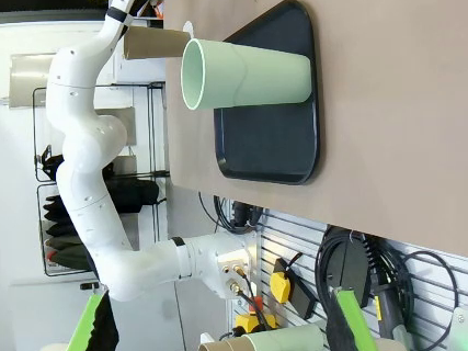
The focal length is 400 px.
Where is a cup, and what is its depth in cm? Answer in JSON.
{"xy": [223, 75], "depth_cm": 44.0}
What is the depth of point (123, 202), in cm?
394.2
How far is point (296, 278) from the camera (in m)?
0.82
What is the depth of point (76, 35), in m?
3.85
